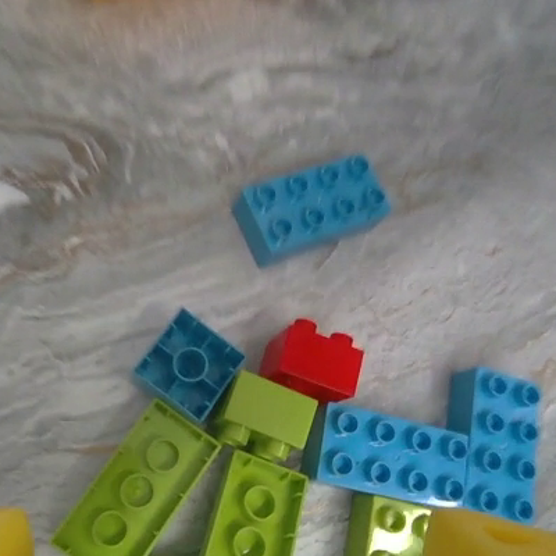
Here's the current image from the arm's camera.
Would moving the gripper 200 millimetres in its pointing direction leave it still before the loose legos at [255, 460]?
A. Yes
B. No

B

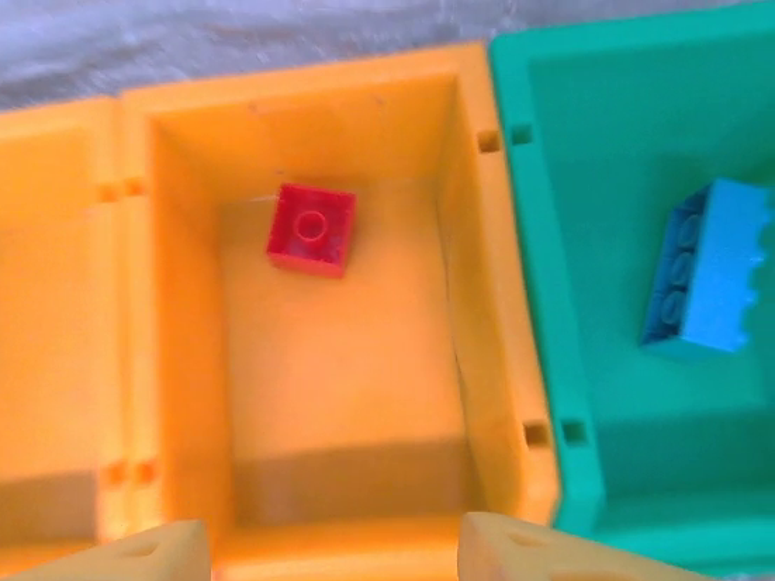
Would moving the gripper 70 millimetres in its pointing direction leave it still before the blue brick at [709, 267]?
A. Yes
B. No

A

